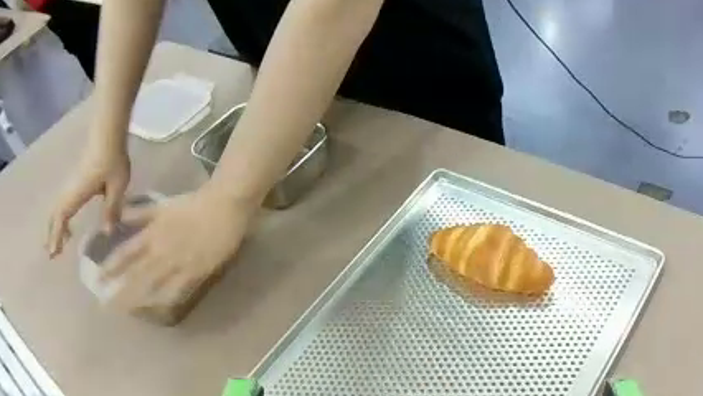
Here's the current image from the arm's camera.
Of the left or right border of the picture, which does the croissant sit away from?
Left

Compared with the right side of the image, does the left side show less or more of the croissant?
Less

